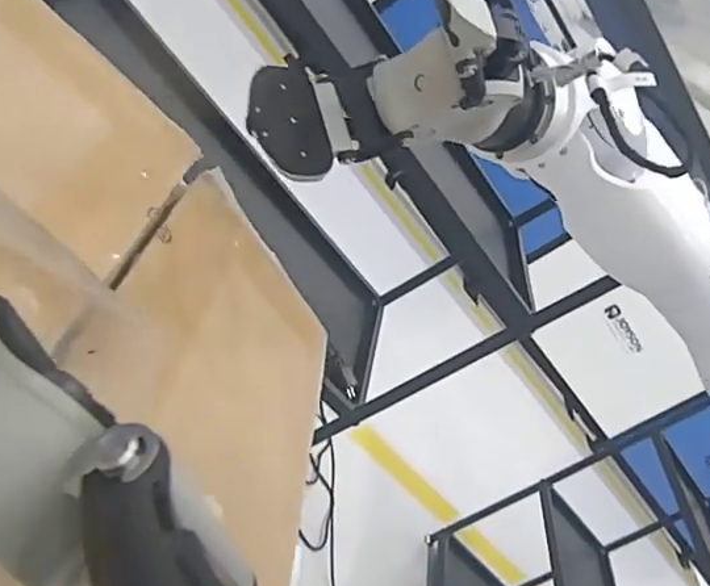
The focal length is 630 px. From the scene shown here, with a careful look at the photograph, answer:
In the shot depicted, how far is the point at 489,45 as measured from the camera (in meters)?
0.27

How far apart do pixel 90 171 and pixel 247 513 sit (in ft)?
0.48

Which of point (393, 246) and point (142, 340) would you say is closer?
point (142, 340)

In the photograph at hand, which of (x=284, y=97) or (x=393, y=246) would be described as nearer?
(x=284, y=97)

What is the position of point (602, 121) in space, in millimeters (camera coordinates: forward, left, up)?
(389, -160, 113)

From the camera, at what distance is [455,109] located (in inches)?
12.37

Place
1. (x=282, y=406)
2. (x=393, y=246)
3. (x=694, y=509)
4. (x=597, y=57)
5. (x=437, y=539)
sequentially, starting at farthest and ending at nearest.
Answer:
(x=393, y=246)
(x=437, y=539)
(x=694, y=509)
(x=597, y=57)
(x=282, y=406)

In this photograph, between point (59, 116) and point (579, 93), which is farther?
point (579, 93)

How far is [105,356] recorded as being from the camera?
22.1 cm

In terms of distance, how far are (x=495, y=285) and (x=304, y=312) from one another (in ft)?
1.87

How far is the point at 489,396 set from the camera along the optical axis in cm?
274.1

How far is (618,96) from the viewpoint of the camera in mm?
368

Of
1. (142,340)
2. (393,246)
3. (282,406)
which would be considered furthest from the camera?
(393,246)

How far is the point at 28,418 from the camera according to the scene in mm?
93

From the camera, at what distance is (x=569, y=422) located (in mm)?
3295

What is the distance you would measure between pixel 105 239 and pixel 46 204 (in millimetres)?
24

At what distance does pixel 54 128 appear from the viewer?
266 millimetres

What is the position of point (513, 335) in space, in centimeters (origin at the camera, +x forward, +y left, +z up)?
(93.1, -23.7, -6.5)

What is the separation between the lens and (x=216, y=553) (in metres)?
0.08

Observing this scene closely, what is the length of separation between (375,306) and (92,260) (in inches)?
44.43

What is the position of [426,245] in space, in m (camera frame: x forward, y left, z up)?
(3.241, -0.366, 0.246)

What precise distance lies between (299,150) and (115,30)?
922mm

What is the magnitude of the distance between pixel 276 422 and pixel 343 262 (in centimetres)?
110.3
